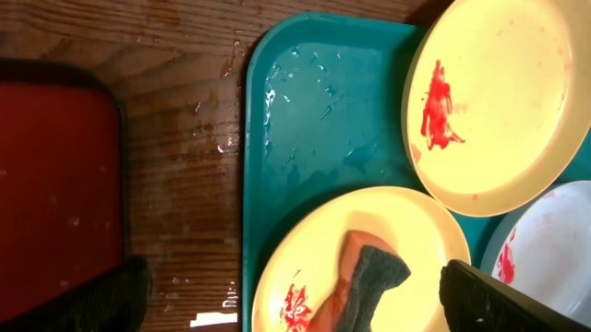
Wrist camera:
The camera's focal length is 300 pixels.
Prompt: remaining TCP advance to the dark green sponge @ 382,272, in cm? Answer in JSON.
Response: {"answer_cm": 9.0}

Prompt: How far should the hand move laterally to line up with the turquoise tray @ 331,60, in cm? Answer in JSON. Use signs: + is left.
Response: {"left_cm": -2.5}

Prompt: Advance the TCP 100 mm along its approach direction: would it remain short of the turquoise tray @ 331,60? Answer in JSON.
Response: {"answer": true}

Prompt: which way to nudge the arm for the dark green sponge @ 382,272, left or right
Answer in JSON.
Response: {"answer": "right"}

